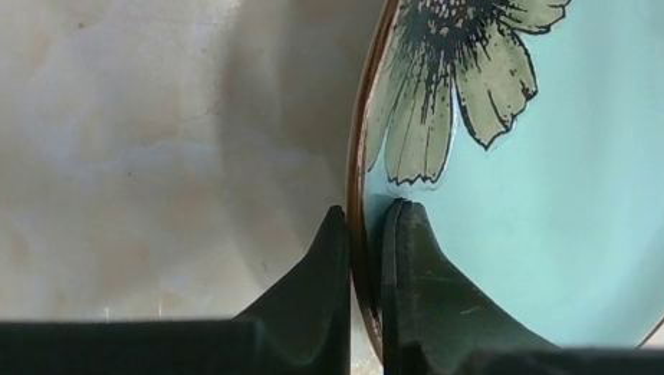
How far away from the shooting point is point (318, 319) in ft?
0.274

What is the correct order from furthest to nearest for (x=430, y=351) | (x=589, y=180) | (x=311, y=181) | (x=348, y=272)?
(x=589, y=180) → (x=311, y=181) → (x=348, y=272) → (x=430, y=351)

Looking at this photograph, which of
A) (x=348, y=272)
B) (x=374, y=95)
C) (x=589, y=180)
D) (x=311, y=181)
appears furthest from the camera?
(x=589, y=180)

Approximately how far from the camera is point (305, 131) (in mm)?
157

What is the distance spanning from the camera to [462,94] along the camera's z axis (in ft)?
0.528

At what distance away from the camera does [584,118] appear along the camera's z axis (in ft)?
0.632

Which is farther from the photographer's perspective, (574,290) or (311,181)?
(574,290)

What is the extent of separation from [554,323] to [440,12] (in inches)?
4.88

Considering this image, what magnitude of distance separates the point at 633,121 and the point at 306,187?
120mm

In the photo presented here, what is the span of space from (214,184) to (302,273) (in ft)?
0.181

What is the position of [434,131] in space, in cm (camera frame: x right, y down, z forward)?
(2.7, -1.5, 15.9)

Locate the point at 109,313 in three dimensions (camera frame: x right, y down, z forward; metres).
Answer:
(-0.050, 0.028, 0.147)

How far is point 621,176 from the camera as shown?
21.2 cm

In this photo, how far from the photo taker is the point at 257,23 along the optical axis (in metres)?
0.143

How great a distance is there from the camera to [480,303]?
8.7 centimetres

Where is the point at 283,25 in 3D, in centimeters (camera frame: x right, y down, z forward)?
(-1.1, -3.9, 14.6)

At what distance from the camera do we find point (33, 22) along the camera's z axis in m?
0.121

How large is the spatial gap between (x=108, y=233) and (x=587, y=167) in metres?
0.147

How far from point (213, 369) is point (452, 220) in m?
0.146

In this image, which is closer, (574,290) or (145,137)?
(145,137)

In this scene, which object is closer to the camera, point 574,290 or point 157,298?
point 157,298

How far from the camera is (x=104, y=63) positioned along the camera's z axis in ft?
0.425

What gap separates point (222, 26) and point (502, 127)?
0.275 ft
